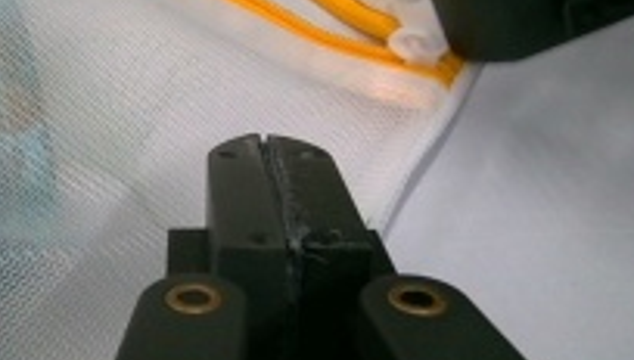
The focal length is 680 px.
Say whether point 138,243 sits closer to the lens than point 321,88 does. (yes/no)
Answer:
Yes.
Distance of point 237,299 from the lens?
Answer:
70 millimetres.
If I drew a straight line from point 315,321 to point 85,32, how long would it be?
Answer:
77 millimetres.
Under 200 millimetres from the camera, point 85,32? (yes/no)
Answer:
Yes.
